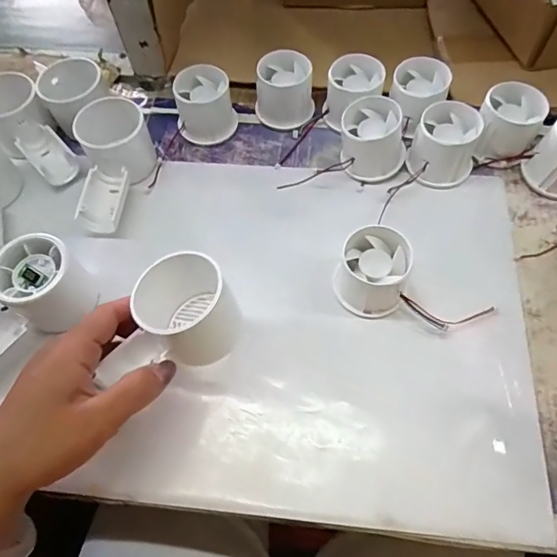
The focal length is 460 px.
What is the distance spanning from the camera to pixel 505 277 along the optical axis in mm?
371

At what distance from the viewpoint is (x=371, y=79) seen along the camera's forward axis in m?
0.43

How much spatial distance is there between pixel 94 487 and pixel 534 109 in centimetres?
46.0

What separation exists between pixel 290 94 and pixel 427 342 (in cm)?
25.9

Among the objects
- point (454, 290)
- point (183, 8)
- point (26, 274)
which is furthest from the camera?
point (183, 8)

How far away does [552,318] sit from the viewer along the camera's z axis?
35.6cm

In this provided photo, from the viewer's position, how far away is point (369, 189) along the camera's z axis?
0.42 meters

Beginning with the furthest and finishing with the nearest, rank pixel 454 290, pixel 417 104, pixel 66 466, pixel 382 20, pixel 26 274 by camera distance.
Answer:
1. pixel 382 20
2. pixel 417 104
3. pixel 454 290
4. pixel 26 274
5. pixel 66 466

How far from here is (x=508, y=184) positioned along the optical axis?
415 millimetres

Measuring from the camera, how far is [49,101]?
16.95 inches

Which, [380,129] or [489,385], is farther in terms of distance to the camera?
[380,129]

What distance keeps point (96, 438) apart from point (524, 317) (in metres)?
0.31

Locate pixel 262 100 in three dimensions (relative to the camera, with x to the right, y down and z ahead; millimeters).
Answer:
(-15, -170, 441)

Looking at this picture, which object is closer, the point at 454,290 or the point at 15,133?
the point at 454,290

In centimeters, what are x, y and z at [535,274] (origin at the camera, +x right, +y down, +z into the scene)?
(20.7, -0.3, 37.2)

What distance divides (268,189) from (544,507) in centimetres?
30.4

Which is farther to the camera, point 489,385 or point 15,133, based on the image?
point 15,133

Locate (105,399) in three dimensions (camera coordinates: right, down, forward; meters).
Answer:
(-0.096, 0.067, 0.256)

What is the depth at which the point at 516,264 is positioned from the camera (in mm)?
376

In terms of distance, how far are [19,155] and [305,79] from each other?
0.909ft

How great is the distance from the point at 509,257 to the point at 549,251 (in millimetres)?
34

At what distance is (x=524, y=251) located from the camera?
38.2cm

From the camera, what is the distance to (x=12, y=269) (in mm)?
336
